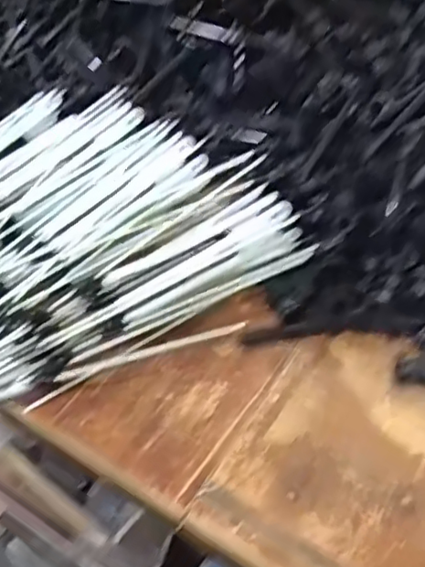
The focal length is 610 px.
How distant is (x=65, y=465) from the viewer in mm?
987

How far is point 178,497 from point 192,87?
1.338 ft

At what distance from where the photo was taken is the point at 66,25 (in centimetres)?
68.8

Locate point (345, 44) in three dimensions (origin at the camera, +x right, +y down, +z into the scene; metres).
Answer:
(0.125, -0.223, 0.585)

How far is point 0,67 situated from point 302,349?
450 millimetres

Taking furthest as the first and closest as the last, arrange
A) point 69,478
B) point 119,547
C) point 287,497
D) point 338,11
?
point 69,478 > point 119,547 > point 338,11 > point 287,497

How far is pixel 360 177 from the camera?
50.6 centimetres

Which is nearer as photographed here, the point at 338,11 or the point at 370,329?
the point at 370,329

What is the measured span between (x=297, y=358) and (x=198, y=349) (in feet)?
0.244

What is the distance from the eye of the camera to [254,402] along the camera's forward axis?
43.5 centimetres

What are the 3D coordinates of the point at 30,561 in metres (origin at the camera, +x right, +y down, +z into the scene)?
(-0.322, 0.493, 1.062)

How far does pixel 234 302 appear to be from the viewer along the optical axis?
0.493 meters

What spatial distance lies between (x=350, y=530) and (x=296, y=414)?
8.6 cm

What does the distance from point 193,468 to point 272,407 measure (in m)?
0.072

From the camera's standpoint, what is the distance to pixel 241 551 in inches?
14.64

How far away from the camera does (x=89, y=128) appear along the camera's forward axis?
0.543 metres

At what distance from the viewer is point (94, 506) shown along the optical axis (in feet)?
2.912

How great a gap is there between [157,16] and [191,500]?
47.2cm

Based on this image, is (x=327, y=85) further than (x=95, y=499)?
No

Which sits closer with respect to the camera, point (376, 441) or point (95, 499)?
point (376, 441)

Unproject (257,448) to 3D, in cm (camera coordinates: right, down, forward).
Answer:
(3.0, 11.2, 41.2)

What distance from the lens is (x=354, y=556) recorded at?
36.2 cm

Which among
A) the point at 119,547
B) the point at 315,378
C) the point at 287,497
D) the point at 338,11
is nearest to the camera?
the point at 287,497
